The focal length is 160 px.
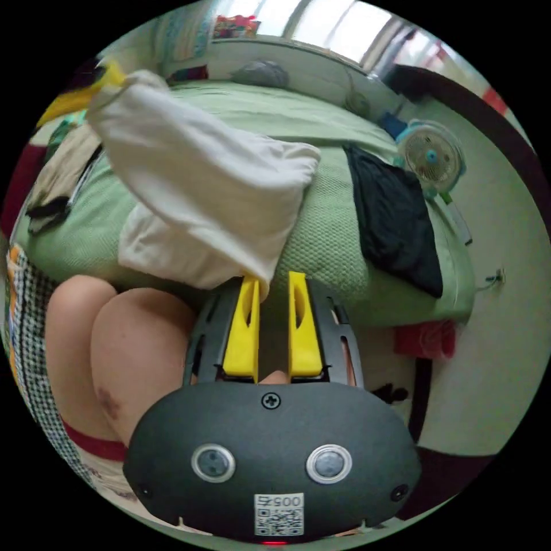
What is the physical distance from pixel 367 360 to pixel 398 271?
648 millimetres

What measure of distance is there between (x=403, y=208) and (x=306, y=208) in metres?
0.247

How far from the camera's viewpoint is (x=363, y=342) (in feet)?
2.172

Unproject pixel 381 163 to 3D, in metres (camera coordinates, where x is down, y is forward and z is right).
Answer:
(-0.304, 0.305, 0.275)

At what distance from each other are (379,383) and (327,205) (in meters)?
0.873

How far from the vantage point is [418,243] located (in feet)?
0.803

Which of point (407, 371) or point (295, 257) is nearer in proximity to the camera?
point (295, 257)

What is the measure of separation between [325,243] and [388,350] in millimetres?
826

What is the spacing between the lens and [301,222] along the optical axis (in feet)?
0.683

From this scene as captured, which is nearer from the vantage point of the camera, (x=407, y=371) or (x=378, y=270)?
(x=378, y=270)

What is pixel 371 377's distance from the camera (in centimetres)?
61.2

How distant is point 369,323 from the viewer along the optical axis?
242 mm

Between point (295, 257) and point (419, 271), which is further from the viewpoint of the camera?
point (419, 271)

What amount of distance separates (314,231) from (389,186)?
0.864 feet

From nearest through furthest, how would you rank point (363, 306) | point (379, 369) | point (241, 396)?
1. point (241, 396)
2. point (363, 306)
3. point (379, 369)

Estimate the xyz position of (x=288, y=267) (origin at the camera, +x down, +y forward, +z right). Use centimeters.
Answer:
(-1.3, 19.1, 1.4)

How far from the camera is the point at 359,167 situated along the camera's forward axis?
26.9cm

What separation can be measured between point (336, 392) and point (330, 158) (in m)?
0.394

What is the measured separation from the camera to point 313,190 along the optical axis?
238 mm

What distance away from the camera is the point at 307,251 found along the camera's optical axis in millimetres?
200

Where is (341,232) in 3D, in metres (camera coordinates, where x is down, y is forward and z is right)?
(-0.066, 0.217, 0.094)

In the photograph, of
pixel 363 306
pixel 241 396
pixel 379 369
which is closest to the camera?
pixel 241 396

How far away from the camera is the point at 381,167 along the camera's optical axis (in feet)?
0.961
